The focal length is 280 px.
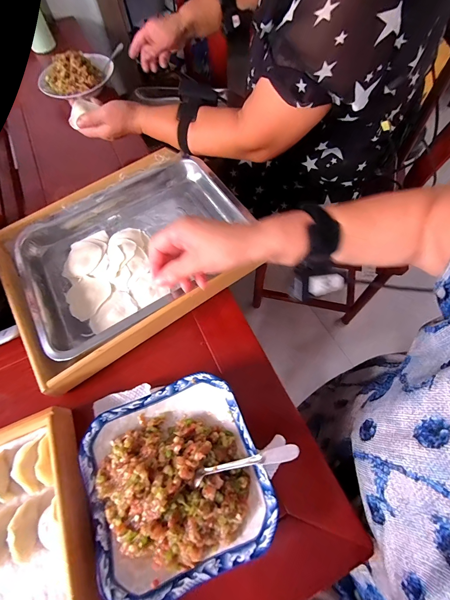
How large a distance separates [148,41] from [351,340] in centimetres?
110.1

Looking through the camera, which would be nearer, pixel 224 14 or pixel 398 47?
pixel 398 47

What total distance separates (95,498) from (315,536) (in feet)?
0.78

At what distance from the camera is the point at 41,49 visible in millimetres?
794

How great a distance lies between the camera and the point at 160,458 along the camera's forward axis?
29.8cm

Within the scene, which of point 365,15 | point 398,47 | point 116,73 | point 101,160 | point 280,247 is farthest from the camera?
point 116,73

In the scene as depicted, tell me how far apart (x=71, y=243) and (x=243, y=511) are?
0.47 m

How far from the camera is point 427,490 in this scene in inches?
7.97

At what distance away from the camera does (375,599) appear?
0.32 m

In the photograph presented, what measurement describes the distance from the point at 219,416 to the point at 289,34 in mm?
495

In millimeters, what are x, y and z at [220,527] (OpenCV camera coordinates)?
(-4, 221, 271)

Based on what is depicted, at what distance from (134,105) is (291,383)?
1.01 meters

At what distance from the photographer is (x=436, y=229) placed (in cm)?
27.6

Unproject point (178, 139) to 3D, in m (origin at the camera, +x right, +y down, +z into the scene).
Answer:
(-0.085, -0.291, 0.507)

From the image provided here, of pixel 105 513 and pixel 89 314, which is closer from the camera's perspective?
pixel 105 513

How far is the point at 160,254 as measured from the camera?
31.7cm

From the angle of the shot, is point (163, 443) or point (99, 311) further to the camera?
point (99, 311)

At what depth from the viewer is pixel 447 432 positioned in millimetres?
188

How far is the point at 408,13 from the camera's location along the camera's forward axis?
0.34 metres

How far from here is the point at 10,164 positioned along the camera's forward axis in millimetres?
624

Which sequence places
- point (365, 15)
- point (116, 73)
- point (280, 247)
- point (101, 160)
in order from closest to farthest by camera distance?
point (280, 247) < point (365, 15) < point (101, 160) < point (116, 73)

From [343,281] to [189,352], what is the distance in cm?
22.1

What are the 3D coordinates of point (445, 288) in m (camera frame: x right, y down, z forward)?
(0.215, -0.011, 0.272)
